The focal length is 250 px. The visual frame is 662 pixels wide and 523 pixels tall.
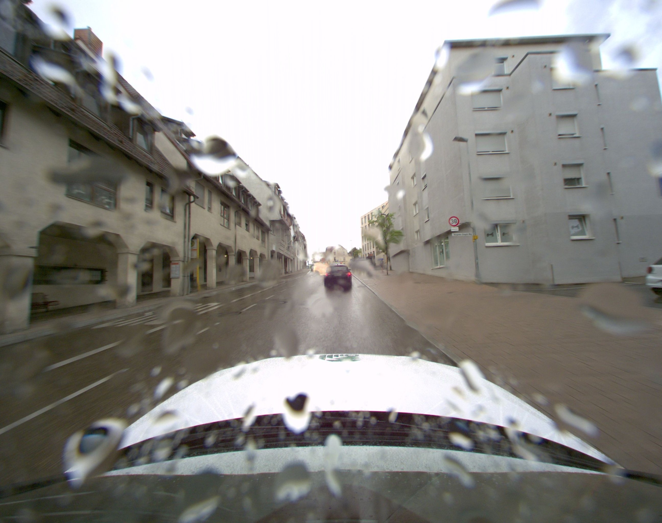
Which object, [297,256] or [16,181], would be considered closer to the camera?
[16,181]

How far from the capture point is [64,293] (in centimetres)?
1050

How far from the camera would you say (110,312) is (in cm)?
928

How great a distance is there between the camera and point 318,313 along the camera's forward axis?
24.8ft

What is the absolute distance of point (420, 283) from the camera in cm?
1513

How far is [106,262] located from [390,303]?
14087 millimetres

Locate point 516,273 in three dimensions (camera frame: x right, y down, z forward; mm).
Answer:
(10161, 775, 13940)

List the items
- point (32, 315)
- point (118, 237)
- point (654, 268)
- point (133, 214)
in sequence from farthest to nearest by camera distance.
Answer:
point (133, 214) > point (118, 237) > point (654, 268) > point (32, 315)

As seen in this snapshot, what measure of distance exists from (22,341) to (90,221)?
420 cm

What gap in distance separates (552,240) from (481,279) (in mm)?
3807

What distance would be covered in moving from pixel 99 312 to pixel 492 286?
1694 cm

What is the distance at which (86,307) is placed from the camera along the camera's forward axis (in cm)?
1065

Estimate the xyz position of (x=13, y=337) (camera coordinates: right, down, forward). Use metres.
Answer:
(-8.02, 1.91, 6.18)

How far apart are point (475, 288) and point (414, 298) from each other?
398 centimetres

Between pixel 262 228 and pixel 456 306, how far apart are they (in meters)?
26.3

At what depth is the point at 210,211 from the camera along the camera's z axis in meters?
17.5

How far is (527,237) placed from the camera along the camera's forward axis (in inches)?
556

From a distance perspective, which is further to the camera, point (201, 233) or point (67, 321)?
point (201, 233)

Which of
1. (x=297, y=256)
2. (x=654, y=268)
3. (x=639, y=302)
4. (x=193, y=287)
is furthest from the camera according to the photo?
(x=297, y=256)

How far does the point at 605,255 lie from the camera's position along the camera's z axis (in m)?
12.6

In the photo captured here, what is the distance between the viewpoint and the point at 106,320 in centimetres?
851

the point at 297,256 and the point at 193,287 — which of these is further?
the point at 297,256

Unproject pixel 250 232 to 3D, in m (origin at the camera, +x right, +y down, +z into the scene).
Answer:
(-8.87, -2.82, 25.77)
